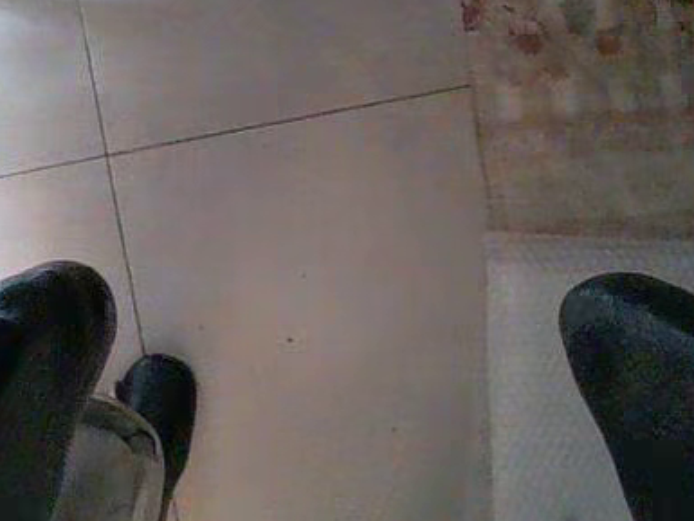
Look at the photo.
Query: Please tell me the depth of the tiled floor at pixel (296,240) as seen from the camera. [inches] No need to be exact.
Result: From the viewpoint of this photo, the tiled floor at pixel (296,240) is 25 in away.
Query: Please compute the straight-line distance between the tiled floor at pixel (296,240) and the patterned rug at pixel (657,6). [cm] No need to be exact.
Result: distance from the tiled floor at pixel (296,240) to the patterned rug at pixel (657,6) is roughly 40 cm
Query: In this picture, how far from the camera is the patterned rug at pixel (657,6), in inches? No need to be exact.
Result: Measured from the camera, the patterned rug at pixel (657,6) is 27 in away.
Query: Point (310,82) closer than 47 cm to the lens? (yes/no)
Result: no
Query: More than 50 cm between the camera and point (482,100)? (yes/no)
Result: yes
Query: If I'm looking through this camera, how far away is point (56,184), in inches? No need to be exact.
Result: The distance between the lens and point (56,184) is 24 in.
